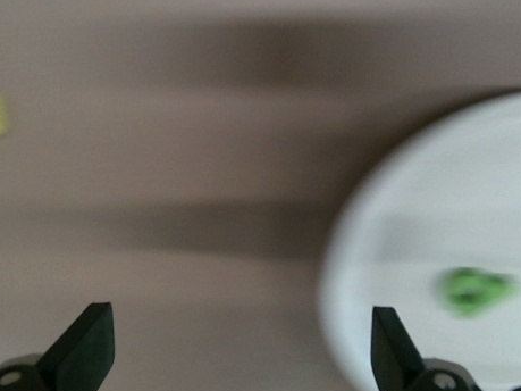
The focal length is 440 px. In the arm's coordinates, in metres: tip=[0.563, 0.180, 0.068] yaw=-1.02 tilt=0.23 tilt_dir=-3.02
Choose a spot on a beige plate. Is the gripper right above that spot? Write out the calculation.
Beige plate: pixel (500, 165)
Where the gripper would land: (266, 225)
Error right in the image ≈ 0.112 m
Error up in the image ≈ 0.038 m
Image right, in the arm's axes = (cos(yaw), sin(yaw)) = (cos(-1.02), sin(-1.02)) = (0.523, -0.852)
Image up, in the arm's axes = (-sin(yaw), cos(yaw)) = (0.852, 0.523)
Move = error right × image right + error up × image up = 0.112 × (0.523, -0.852) + 0.038 × (0.852, 0.523) = (0.091, -0.076) m
New position = tip + move = (0.563, 0.180) + (0.091, -0.076) = (0.654, 0.104) m
Distance to move = √(0.091² + (-0.076)²) = 0.119 m
Lined up (within 0.02 m)? 0.119 ≥ 0.02, so no
